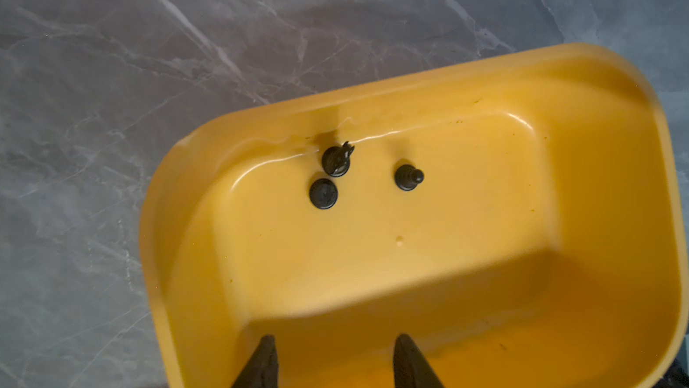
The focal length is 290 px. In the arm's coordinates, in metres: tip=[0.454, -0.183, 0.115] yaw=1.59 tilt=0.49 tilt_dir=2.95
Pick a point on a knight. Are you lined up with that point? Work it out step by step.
Knight: pixel (337, 159)
Going straight down, the gripper lands at: (318, 271)
Gap right in the picture ≈ 0.010 m
Gap up in the picture ≈ 0.066 m
Picture right, in the arm's axes = (cos(yaw), sin(yaw)) = (cos(1.59), sin(1.59)) = (-0.019, 1.000)
Picture up, in the arm's axes = (-sin(yaw), cos(yaw)) = (-1.000, -0.019)
Move = gap right × picture right + gap up × picture up = 0.010 × (-0.019, 1.000) + 0.066 × (-1.000, -0.019) = (-0.066, 0.009) m
Target = tip + move = (0.454, -0.183) + (-0.066, 0.009) = (0.388, -0.174) m
Distance to move = √((-0.066)² + 0.009²) = 0.067 m
Lined up (within 0.02 m)? 0.067 ≥ 0.02, so no
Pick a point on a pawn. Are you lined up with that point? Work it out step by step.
Pawn: pixel (408, 177)
Going straight down, the gripper lands at: (318, 271)
Gap right in the picture ≈ 0.055 m
Gap up in the picture ≈ 0.055 m
Picture right, in the arm's axes = (cos(yaw), sin(yaw)) = (cos(1.59), sin(1.59)) = (-0.019, 1.000)
Picture up, in the arm's axes = (-sin(yaw), cos(yaw)) = (-1.000, -0.019)
Move = gap right × picture right + gap up × picture up = 0.055 × (-0.019, 1.000) + 0.055 × (-1.000, -0.019) = (-0.056, 0.054) m
Target = tip + move = (0.454, -0.183) + (-0.056, 0.054) = (0.398, -0.129) m
Distance to move = √((-0.056)² + 0.054²) = 0.078 m
Lined up (within 0.02 m)? 0.078 ≥ 0.02, so no
